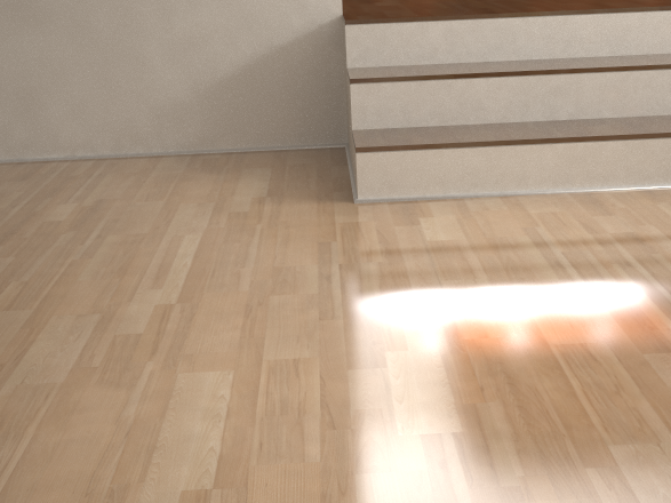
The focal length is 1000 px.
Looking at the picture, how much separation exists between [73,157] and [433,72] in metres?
1.30

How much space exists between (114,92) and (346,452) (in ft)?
7.20

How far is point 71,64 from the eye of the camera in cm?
332

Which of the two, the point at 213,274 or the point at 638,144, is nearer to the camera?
the point at 213,274

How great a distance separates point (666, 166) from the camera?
8.86ft

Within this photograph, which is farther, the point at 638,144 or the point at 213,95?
the point at 213,95

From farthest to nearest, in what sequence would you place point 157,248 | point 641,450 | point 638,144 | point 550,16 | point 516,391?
point 550,16 > point 638,144 > point 157,248 > point 516,391 > point 641,450

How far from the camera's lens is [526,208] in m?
2.58

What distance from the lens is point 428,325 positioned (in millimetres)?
1878

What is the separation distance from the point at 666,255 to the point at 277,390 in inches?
38.8

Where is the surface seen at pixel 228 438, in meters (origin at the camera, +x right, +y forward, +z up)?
(-0.15, 1.51, -0.26)

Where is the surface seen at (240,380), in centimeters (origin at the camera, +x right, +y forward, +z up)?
(-15, 170, -20)

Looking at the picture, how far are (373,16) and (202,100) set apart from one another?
2.15 feet

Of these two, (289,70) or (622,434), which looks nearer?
(622,434)

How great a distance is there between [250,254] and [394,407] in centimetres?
83

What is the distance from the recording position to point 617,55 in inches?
122

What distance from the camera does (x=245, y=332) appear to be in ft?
6.19

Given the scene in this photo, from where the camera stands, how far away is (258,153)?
337cm

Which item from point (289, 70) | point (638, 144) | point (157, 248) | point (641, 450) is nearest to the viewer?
point (641, 450)

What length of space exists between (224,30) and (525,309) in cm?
176

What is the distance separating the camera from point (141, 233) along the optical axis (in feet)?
8.27

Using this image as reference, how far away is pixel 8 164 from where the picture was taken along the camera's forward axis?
3389 mm

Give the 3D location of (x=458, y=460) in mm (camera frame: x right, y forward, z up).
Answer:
(166, 1424, -274)
